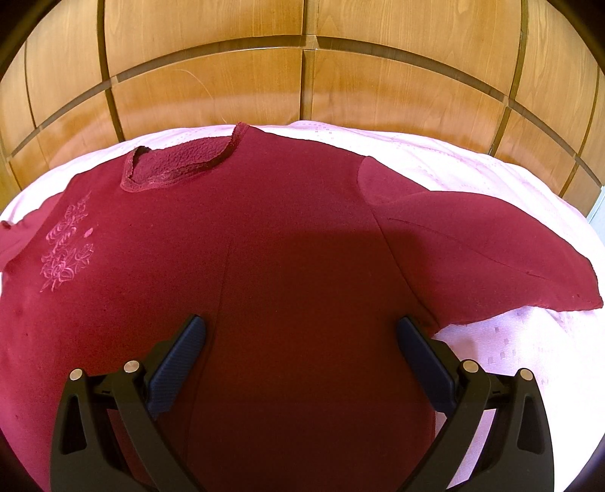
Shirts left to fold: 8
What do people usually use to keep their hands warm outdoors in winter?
Gloves or mittens

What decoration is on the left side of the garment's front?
It has a pink embroidered design that looks like flowers or leaves.

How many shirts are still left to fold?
There are 8 shirts left to fold.

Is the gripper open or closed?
The gripper is open.

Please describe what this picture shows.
A dark red garment is spread out on a pale pinkish-white cloth in front of a wooden panelled surface, with two black gripper fingers in the foreground.

Tell me the distance from the camera to the point at 364,438. Measure in cm.
In camera coordinates, the point at 364,438 has a depth of 7 centimetres.

